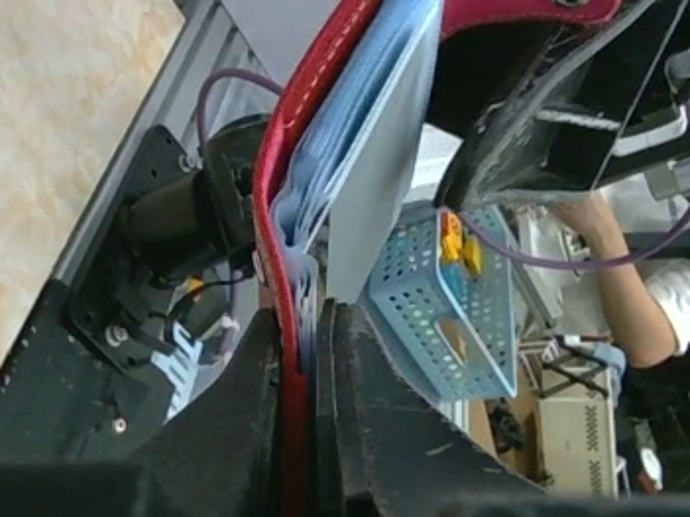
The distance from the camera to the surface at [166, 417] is 96 millimeters.
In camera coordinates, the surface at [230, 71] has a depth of 743 millimeters.
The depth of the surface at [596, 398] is 3049 millimeters.
